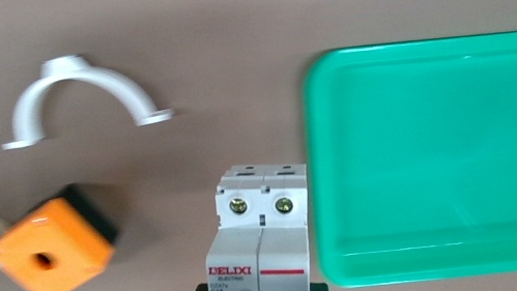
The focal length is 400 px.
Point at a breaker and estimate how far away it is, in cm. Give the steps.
Position in the image: (257, 264)
Edge pixels: (207, 271), (309, 269)
Apparent size = sqrt((309 - 207)^2 + (271 - 269)^2) = 102 px
Actual size: about 3.5 cm
Depth = focal length * actual size / apparent size = 400 * 3.5 / 102 = 13.7 cm
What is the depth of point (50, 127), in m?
0.39
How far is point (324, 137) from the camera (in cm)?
39.0
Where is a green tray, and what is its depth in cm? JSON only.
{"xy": [464, 151], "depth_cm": 41.7}
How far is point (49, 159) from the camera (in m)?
0.40
